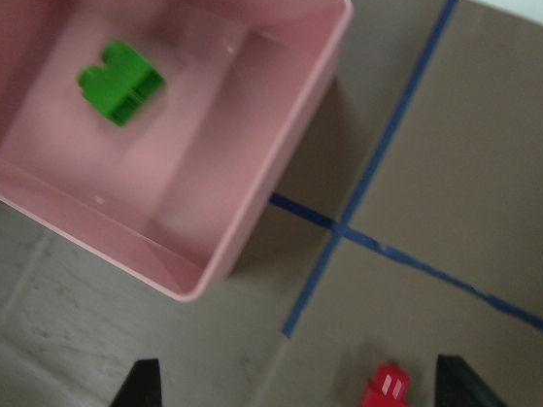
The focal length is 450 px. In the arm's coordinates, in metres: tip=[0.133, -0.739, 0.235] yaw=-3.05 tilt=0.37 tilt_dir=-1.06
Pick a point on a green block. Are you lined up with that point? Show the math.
Green block: pixel (118, 87)
Spot straight below the gripper: (322, 332)
Gap right in the image: about -0.167 m
Gap up in the image: about 0.216 m
Image right, in the arm's axes = (cos(yaw), sin(yaw)) = (cos(-3.05), sin(-3.05)) = (-0.996, -0.091)
Image up, in the arm's axes = (-sin(yaw), cos(yaw)) = (0.091, -0.996)
Move = gap right * image right + gap up * image up = -0.167 * (-0.996, -0.091) + 0.216 * (0.091, -0.996) = (0.186, -0.200) m
Target = tip + move = (0.133, -0.739) + (0.186, -0.200) = (0.319, -0.939) m
Length of the move = sqrt(0.186^2 + (-0.200)^2) = 0.273 m
Lined up (within 0.02 m)? 0.273 >= 0.02, so no
